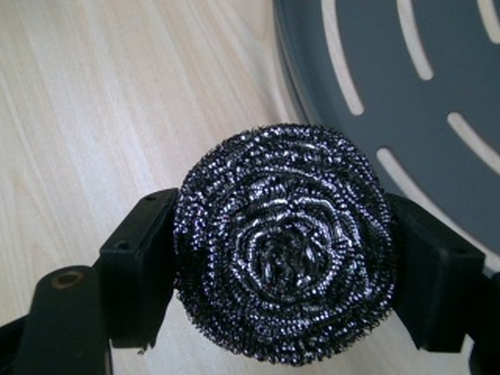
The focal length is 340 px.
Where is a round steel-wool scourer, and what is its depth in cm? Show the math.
Location: (283, 217)
Opposite edges: (175, 245), (392, 245)
Size in pixels = 392 − 175 = 217 px
Physical size ≈ 4.4 cm
Distance from the camera = focal length × physical size / size in pixels = 340 × 4.4 / 217 = 6.9 cm
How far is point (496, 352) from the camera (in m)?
0.056
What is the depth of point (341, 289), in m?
0.063
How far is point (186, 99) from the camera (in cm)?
19.5
